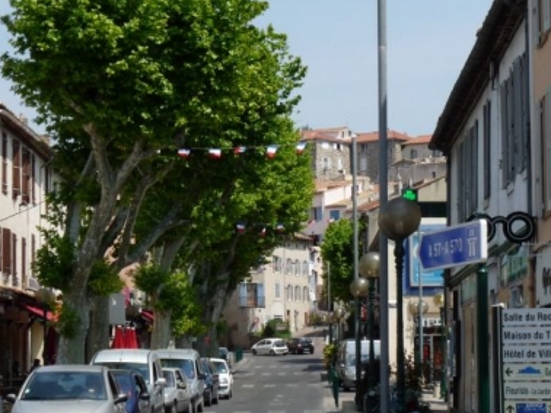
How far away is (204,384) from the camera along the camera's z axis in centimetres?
5075

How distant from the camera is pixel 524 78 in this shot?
88.6ft

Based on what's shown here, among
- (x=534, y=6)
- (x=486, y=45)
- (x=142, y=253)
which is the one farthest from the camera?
(x=142, y=253)

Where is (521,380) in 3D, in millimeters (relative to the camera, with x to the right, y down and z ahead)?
(2393, 1690, 15589)

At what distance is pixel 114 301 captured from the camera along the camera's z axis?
220 ft

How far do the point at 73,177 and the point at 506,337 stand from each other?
3326cm

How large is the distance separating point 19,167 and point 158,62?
22.0 metres

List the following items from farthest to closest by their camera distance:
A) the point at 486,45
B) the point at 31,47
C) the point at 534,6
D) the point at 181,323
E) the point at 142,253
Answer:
the point at 181,323, the point at 142,253, the point at 31,47, the point at 486,45, the point at 534,6

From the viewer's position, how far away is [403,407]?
20.6 meters

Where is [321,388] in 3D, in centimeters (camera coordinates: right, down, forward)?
(194, 772, 6758)

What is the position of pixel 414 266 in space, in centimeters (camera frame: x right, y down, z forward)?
(451, 194, 5172)

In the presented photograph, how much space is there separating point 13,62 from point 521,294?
1795 cm

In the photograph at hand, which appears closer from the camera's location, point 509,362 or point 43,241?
point 509,362

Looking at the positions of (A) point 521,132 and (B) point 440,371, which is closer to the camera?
(A) point 521,132

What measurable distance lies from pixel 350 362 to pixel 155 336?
45.6ft

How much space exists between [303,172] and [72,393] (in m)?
42.4

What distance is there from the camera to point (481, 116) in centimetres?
3434

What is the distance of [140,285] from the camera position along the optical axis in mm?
63233

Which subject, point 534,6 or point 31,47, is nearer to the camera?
point 534,6

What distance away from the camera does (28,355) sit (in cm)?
6496

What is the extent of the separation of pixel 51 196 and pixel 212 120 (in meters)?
9.74

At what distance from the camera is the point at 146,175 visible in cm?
4545

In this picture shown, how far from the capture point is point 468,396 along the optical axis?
38882 mm
